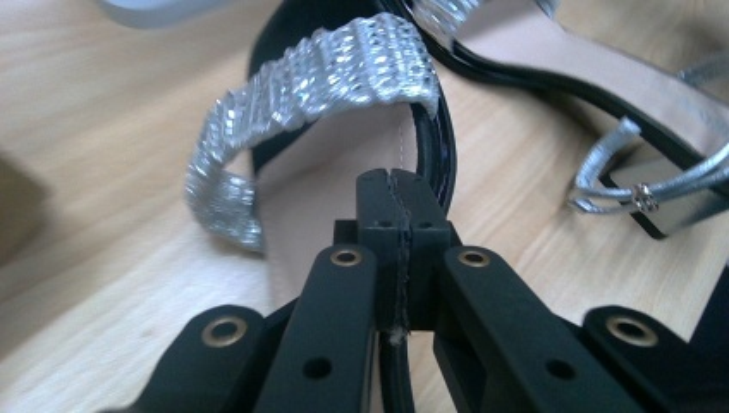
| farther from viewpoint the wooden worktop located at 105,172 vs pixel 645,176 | Pixel 645,176. |
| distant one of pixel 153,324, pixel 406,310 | Pixel 153,324. |
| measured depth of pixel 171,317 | 15 centimetres. |
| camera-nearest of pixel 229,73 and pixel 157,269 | Pixel 157,269. |
